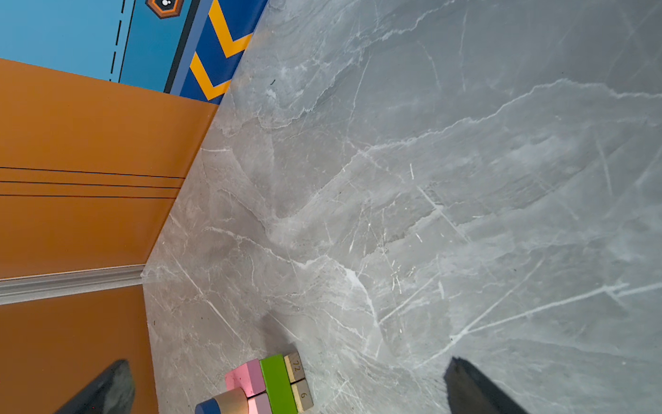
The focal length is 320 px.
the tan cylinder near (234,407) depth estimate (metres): 0.309
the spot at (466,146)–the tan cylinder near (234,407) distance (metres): 0.301
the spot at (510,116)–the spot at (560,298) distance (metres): 0.102
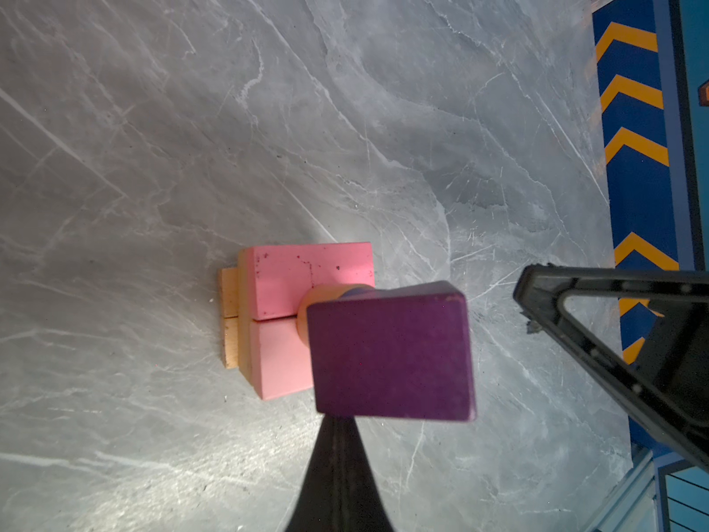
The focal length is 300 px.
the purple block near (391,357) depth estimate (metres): 0.077
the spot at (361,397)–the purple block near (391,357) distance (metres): 0.013
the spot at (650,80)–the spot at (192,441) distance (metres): 0.738
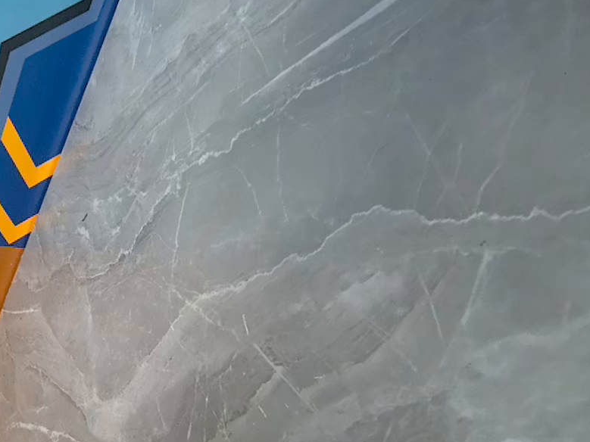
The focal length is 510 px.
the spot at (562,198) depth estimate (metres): 0.224
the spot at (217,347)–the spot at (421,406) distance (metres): 0.127
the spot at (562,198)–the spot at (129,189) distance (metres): 0.288
